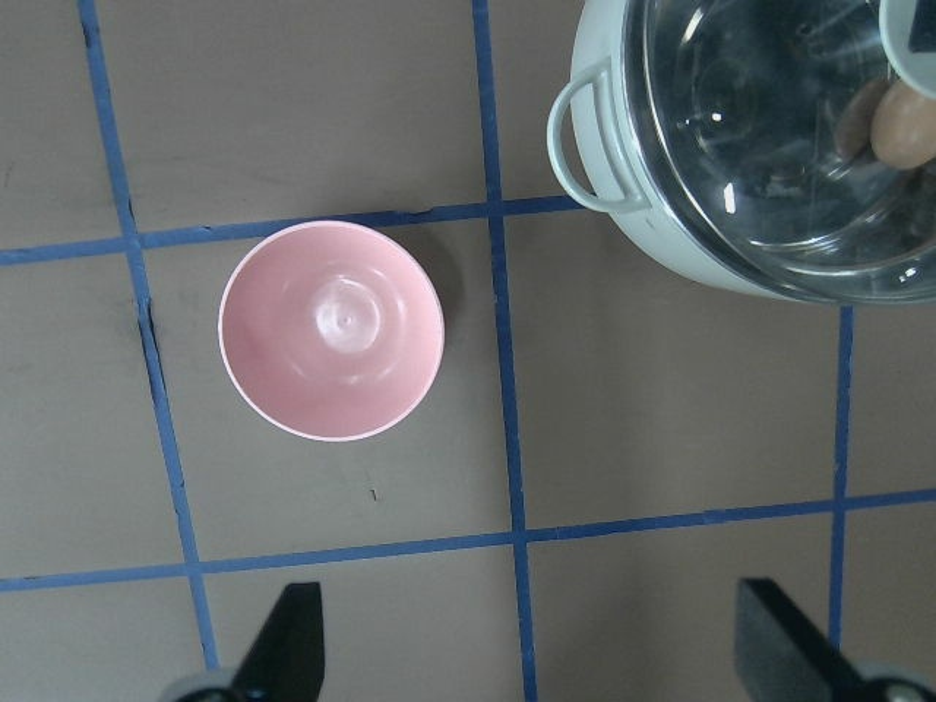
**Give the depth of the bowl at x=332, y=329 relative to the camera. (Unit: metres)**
Approximately 0.451 m.

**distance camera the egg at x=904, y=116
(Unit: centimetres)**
That's 37.5 cm.

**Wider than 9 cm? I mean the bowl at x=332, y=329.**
Yes

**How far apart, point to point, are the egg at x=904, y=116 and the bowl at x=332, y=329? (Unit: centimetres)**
Roughly 36.2 cm in a straight line.

